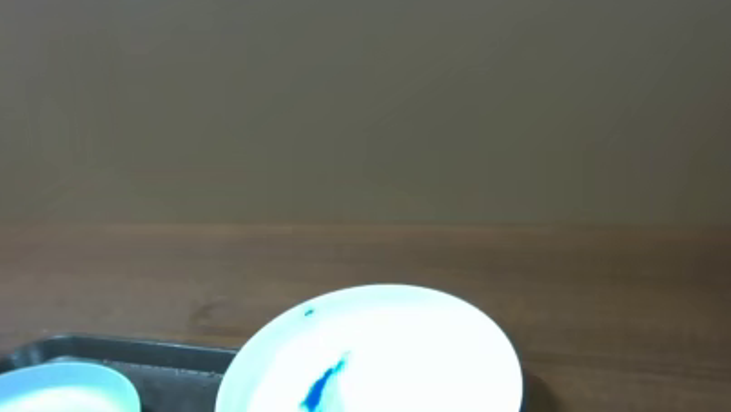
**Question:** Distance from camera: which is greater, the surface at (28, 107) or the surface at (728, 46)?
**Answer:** the surface at (28, 107)

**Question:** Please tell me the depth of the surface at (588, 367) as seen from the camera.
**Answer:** 15.5 in

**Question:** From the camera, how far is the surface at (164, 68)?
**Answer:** 26.0 in

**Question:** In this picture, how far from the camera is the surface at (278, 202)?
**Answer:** 27.1 in

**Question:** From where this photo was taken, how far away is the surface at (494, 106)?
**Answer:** 22.9 in

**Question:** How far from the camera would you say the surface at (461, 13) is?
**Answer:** 21.9 in

